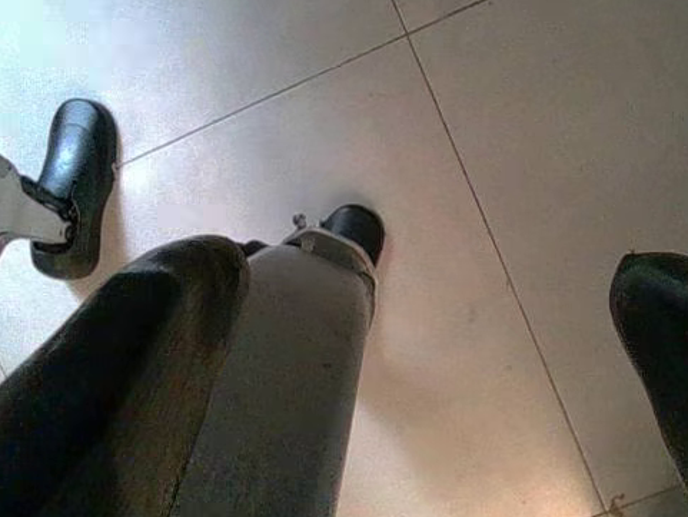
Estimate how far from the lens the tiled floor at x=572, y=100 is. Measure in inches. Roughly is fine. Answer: 22 inches
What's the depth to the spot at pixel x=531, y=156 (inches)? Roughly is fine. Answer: 23 inches
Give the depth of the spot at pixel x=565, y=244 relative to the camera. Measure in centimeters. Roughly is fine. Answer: 59 centimeters
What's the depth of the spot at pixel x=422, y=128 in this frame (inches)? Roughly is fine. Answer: 23 inches
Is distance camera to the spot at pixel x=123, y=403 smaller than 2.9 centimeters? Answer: no
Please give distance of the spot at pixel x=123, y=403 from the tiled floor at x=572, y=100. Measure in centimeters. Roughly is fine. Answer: 59 centimeters
